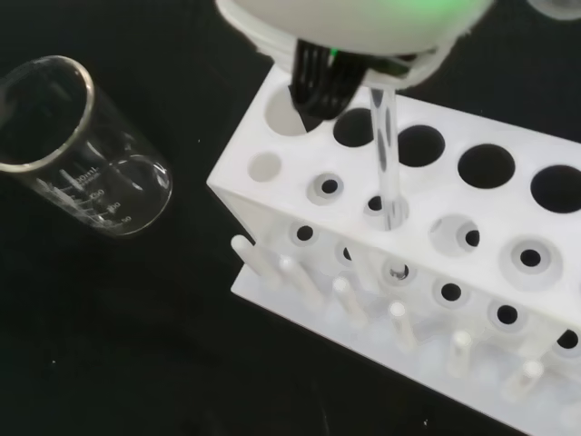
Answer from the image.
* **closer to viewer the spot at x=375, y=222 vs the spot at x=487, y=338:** the spot at x=375, y=222
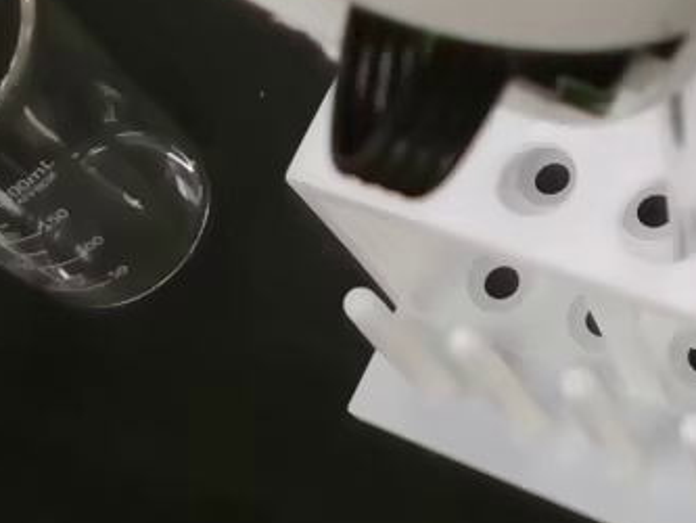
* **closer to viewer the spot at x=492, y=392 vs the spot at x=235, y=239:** the spot at x=492, y=392
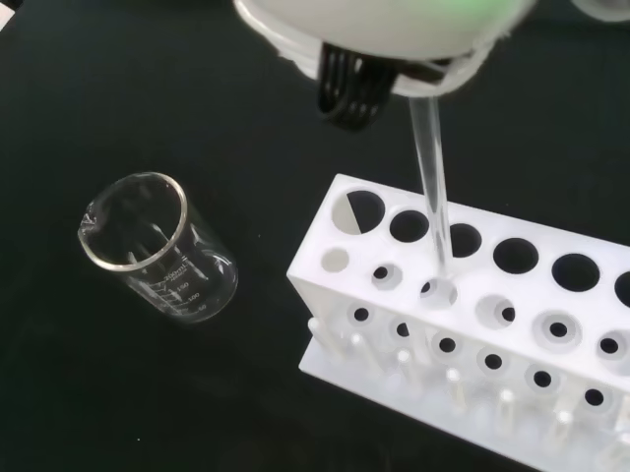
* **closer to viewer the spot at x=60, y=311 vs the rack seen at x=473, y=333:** the rack seen at x=473, y=333
